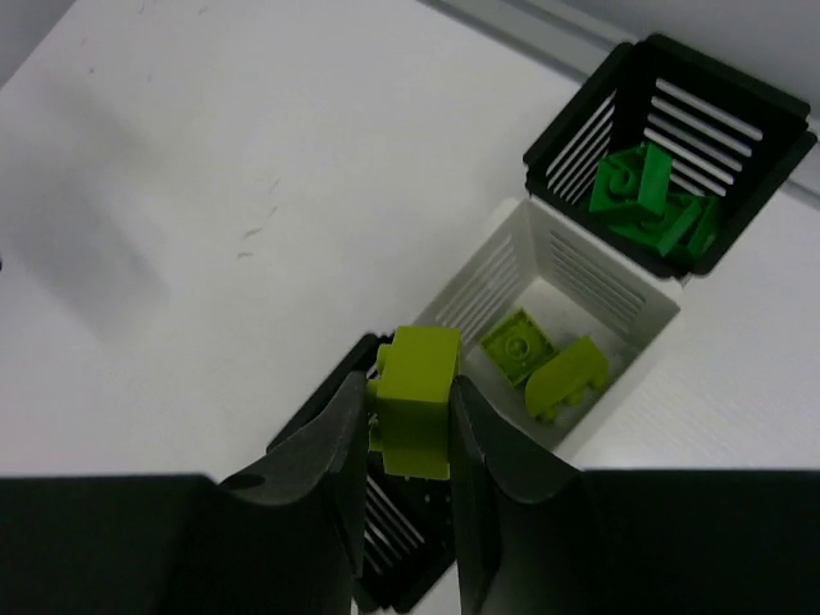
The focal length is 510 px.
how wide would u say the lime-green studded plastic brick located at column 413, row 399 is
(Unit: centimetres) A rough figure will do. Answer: 2 centimetres
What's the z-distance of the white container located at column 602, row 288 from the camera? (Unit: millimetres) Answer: 232 millimetres
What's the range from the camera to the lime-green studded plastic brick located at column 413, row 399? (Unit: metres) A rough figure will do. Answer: 0.13 metres
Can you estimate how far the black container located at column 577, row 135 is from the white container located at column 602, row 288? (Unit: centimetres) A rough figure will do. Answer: 7 centimetres
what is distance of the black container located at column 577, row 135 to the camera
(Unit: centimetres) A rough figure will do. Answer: 22 centimetres
